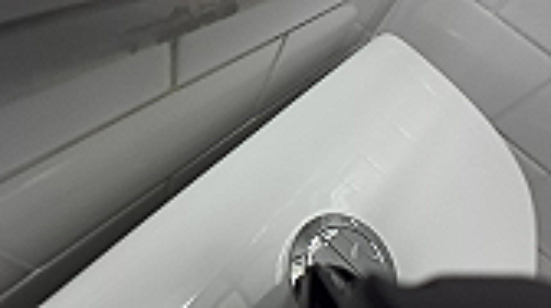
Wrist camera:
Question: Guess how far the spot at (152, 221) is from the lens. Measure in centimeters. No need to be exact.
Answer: It's about 17 cm away.

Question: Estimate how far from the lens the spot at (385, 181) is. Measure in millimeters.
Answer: The spot at (385, 181) sits about 223 mm away.

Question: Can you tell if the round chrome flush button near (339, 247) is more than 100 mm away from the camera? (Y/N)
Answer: Y

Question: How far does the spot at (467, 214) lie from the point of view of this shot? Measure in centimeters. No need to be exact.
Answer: About 23 cm.

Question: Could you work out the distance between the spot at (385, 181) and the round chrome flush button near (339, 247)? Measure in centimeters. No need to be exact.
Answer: 7 cm or so.

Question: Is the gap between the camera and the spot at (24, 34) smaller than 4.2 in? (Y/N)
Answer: Y

